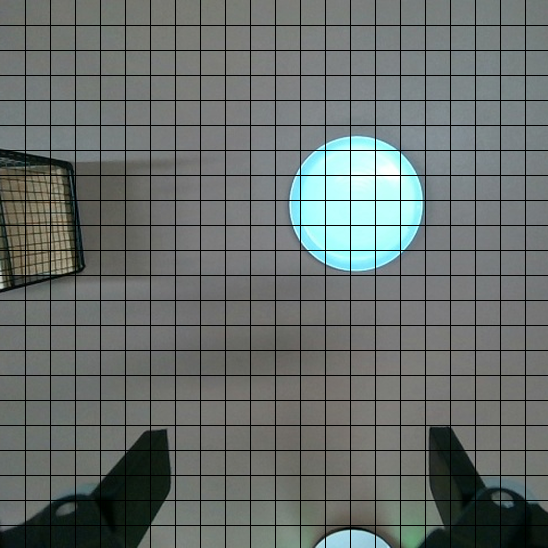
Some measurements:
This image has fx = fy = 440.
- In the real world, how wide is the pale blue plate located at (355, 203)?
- 18.6 centimetres
